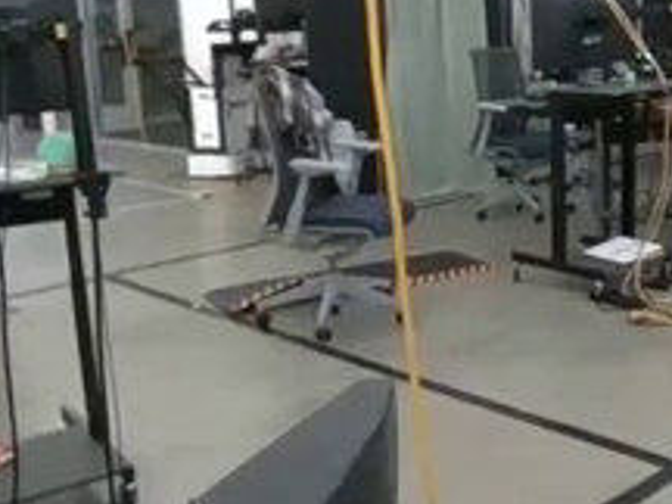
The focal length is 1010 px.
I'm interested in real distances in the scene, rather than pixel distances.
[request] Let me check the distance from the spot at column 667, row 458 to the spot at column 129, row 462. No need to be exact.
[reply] 166 cm
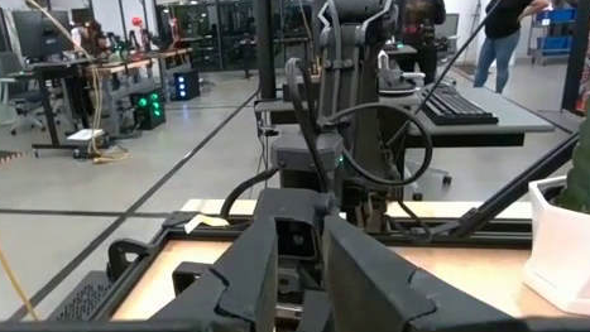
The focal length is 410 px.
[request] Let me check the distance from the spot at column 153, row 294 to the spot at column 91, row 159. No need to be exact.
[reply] 402 cm
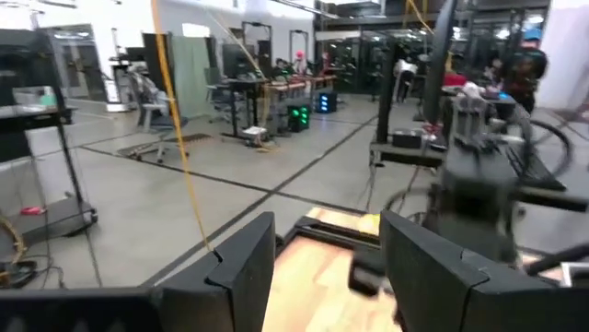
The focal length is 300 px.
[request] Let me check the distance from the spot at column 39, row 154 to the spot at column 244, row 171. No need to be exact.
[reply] 290 cm
